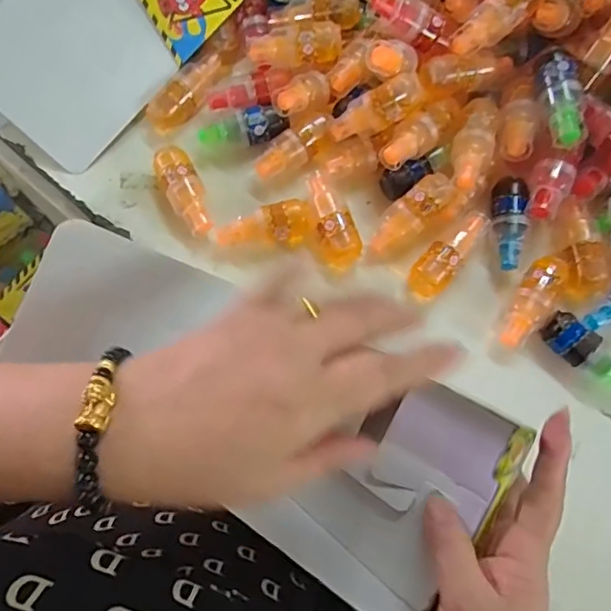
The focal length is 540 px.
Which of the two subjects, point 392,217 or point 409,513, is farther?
point 392,217

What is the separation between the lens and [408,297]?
43.8 cm

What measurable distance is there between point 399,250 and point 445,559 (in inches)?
9.38

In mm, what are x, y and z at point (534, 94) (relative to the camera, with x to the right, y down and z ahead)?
(182, -168, 429)

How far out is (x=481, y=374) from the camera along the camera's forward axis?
0.430 m

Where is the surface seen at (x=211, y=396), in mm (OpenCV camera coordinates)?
(-37, 35, 209)

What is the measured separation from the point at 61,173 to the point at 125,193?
0.200 feet

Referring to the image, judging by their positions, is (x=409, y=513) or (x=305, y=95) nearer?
(x=409, y=513)

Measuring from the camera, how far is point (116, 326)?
0.304 m

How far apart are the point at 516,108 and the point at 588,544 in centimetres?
33.8

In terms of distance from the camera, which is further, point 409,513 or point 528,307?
point 528,307

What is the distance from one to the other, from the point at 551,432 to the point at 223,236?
0.267 m

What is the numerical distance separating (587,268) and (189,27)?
385 mm

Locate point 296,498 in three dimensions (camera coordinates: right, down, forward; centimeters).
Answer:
(-0.6, 12.7, 35.6)

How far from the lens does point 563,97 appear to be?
0.409 metres

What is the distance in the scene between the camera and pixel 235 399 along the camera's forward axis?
0.684 feet

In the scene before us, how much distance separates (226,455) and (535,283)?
31.1 cm

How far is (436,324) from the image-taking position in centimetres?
43.2

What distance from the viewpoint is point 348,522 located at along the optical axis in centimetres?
34.6

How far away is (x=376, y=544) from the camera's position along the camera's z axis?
33.7 cm

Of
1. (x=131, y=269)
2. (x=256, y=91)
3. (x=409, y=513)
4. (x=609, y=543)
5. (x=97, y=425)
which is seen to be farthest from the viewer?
(x=256, y=91)

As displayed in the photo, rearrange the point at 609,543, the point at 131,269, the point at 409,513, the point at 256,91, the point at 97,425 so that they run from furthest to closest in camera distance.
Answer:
the point at 256,91, the point at 609,543, the point at 409,513, the point at 131,269, the point at 97,425

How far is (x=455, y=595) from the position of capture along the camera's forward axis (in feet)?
0.917
